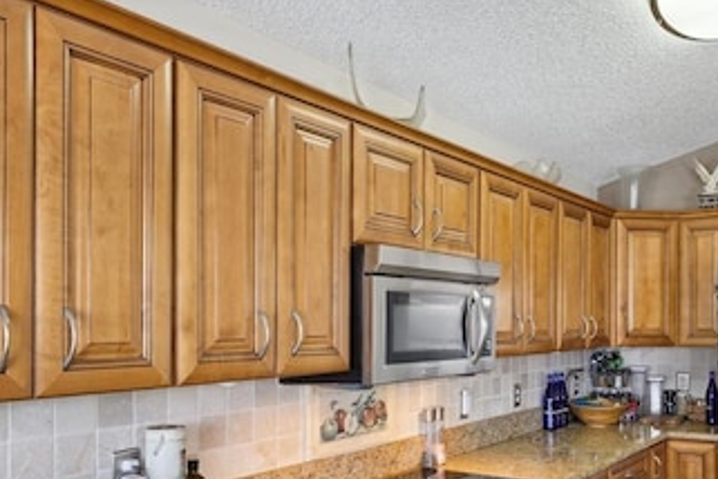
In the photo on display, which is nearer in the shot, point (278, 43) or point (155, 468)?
point (155, 468)

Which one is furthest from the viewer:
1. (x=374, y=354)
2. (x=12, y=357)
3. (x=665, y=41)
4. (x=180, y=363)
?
(x=665, y=41)

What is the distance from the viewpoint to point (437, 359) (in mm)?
2494

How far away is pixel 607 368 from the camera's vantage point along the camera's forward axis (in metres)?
4.49

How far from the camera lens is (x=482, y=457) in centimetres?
319

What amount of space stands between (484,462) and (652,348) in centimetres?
196

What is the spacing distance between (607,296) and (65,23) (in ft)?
10.9

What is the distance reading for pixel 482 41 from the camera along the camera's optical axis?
292 cm

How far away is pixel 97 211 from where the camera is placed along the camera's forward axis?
5.39 ft

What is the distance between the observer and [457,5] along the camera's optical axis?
2.65 meters

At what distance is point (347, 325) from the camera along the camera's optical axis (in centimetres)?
225

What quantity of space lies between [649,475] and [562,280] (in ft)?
3.86

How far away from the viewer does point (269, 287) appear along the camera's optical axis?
1.99 meters

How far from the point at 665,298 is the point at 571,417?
0.93m

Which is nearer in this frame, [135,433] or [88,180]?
[88,180]

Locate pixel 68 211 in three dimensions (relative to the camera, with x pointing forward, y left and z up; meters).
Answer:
(1.59, 0.61, 0.05)

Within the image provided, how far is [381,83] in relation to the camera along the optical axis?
305 centimetres

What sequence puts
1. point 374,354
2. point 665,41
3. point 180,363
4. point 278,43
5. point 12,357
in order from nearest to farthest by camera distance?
1. point 12,357
2. point 180,363
3. point 374,354
4. point 278,43
5. point 665,41

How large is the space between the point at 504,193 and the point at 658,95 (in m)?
1.20

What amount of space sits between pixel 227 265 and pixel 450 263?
971 mm

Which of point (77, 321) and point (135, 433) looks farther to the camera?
point (135, 433)

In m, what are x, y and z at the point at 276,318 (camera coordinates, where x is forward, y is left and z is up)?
(2.00, 0.23, -0.23)

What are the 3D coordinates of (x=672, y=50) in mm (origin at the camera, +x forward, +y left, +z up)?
(3232, -1447, 861)
